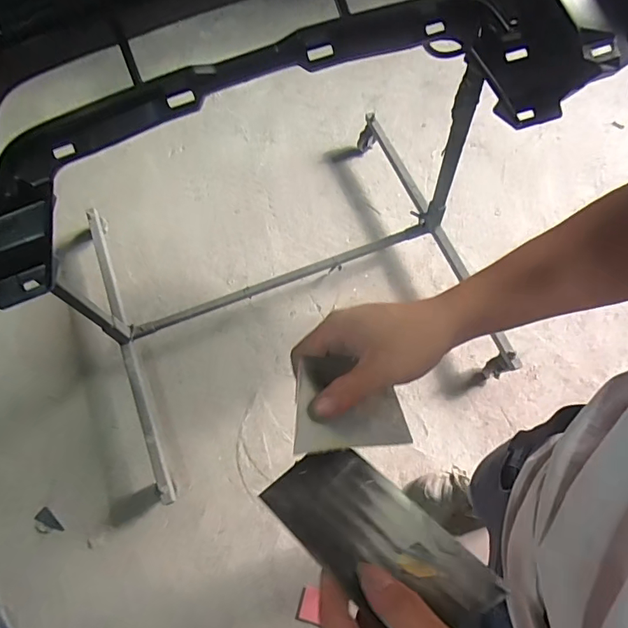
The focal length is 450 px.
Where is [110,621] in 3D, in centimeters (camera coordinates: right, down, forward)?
(-51.7, 78.3, 115.0)

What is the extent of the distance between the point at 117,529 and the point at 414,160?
150.5 cm

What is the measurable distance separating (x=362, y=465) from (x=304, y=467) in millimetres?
41

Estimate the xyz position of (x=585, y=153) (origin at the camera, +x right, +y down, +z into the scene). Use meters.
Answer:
(0.967, -0.570, 1.610)

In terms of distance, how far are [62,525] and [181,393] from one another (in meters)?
0.47

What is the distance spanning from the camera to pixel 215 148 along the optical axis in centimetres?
160.2

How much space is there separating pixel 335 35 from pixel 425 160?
1303mm

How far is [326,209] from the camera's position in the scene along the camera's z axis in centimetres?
155.7

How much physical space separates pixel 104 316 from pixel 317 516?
106.9 centimetres

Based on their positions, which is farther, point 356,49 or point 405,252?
point 405,252

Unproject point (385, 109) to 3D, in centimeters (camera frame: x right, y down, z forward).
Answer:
(28.5, -81.2, 179.9)

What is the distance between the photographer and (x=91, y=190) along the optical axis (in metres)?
1.51

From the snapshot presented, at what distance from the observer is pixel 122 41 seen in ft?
1.30

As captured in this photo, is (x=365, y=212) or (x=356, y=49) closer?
(x=356, y=49)

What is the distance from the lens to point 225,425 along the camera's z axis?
1.32 meters

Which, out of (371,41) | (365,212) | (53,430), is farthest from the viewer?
(365,212)

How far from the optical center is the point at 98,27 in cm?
38.7

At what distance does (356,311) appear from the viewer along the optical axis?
33.9 centimetres

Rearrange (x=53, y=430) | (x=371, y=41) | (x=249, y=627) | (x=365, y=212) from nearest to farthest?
(x=371, y=41) < (x=249, y=627) < (x=53, y=430) < (x=365, y=212)

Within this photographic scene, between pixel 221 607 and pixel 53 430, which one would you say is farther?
pixel 53 430

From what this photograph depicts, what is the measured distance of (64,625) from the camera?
3.766 feet

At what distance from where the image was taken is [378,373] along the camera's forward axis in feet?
1.06

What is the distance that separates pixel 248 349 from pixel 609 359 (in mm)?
1111
